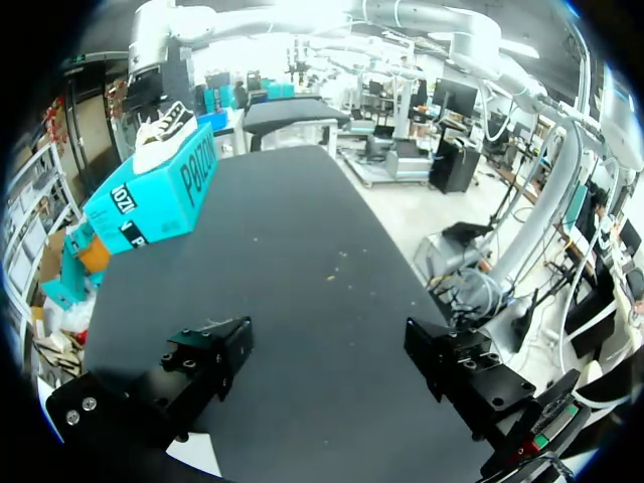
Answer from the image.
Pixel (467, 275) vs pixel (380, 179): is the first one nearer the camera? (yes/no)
yes
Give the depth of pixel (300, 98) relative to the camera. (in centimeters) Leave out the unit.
221.6
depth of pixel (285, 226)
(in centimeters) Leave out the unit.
41.1
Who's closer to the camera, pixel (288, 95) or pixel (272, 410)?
pixel (272, 410)
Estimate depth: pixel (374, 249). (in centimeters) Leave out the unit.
37.8
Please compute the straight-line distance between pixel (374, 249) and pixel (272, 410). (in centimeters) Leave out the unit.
30.5
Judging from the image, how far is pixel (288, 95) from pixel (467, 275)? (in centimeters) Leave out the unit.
286.4
